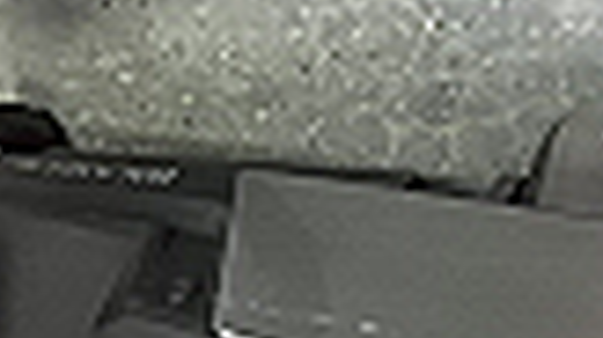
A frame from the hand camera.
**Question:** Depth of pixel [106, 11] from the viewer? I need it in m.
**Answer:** It's roughly 0.599 metres from the lens.

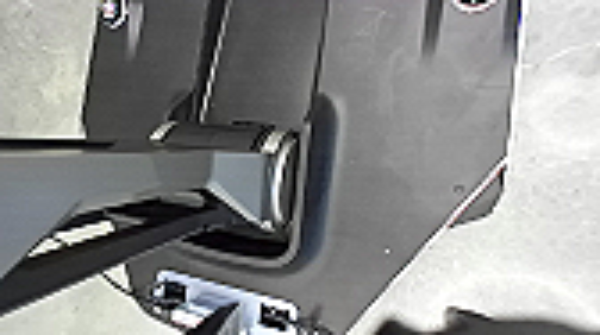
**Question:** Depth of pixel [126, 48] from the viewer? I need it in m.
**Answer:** It's roughly 0.528 metres from the lens.

